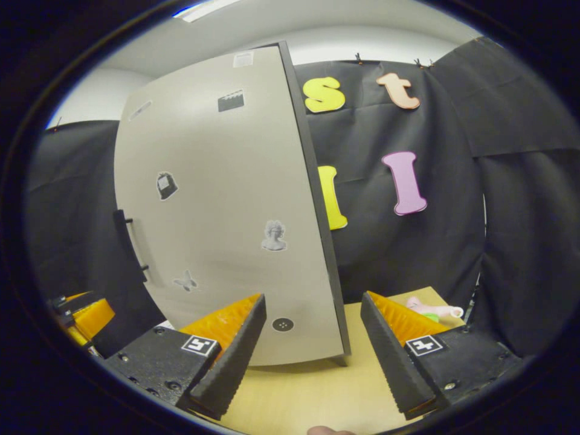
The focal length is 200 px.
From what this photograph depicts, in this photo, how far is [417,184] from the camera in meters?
0.566

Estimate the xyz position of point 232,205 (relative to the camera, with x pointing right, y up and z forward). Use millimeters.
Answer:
(-67, 16, 218)

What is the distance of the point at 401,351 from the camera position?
0.057 m

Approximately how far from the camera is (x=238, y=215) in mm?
219

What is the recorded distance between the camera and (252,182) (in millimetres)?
210

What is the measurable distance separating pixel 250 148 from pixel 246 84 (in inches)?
4.32

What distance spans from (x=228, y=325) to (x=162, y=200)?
220 mm

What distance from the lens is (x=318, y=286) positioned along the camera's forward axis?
0.223 meters

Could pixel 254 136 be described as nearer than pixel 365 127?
Yes

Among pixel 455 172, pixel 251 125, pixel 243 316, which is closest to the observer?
pixel 243 316

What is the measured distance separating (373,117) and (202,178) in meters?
0.694

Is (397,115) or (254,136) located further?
(397,115)

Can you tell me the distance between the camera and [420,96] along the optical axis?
1.687 ft

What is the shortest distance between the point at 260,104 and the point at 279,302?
28.5cm

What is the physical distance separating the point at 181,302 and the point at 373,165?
708mm

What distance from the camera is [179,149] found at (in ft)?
0.707

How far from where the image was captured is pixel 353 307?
1.972ft

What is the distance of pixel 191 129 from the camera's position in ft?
0.687

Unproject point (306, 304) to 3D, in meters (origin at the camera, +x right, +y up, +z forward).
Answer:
(0.018, -0.129, 0.230)

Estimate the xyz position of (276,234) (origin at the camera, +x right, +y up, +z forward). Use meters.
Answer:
(-0.016, -0.022, 0.217)

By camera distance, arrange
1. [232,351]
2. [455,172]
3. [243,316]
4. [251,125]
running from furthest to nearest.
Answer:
[455,172] > [251,125] > [243,316] > [232,351]

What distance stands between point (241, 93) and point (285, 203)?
0.567 feet

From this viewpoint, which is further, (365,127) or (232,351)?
(365,127)
